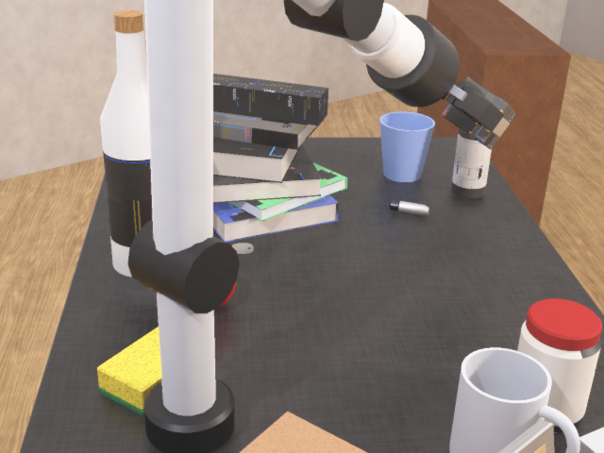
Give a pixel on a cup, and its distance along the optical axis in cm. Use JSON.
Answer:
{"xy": [405, 144], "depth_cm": 119.8}

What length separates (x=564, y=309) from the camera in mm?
740

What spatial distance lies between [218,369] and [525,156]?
1.608m

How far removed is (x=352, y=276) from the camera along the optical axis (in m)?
0.989

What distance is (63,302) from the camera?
2.301 m

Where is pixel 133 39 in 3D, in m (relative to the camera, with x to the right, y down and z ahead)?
(-0.177, -0.197, 0.864)

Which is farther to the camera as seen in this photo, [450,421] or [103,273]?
[103,273]

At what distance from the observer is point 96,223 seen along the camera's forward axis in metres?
1.089

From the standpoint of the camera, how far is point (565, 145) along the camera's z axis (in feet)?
11.395

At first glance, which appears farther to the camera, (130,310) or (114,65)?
(114,65)

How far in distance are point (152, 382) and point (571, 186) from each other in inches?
103.83

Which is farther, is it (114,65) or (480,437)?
(114,65)

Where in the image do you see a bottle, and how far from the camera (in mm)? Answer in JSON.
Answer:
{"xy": [127, 140], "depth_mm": 890}

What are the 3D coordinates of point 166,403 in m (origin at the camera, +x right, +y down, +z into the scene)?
(-0.117, 0.153, 0.712)

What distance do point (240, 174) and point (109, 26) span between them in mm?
2173

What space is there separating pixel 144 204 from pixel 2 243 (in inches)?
71.84

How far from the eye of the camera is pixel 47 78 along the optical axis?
2959 millimetres

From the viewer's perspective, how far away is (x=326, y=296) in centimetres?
94.6

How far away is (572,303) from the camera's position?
0.749 metres
